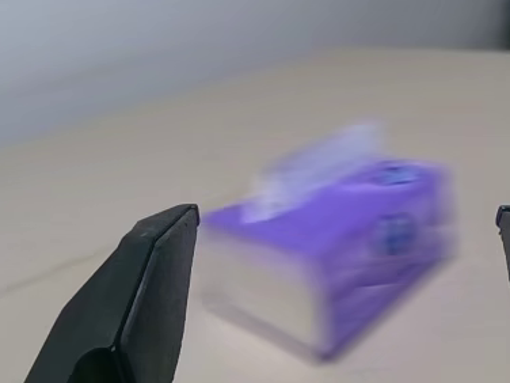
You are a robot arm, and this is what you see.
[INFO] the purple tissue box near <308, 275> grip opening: 7.9 cm.
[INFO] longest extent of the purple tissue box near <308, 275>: 15.3 cm.
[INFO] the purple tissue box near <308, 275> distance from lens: 25.1 cm.
